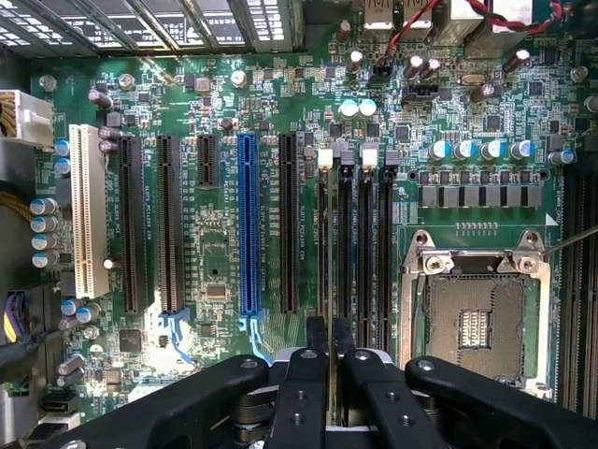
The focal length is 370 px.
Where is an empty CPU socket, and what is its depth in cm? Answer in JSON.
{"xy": [474, 323], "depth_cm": 19.1}
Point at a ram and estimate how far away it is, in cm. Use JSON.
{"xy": [328, 282], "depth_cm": 19.1}
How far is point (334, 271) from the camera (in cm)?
19.3
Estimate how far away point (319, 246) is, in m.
0.193
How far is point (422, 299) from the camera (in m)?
0.192
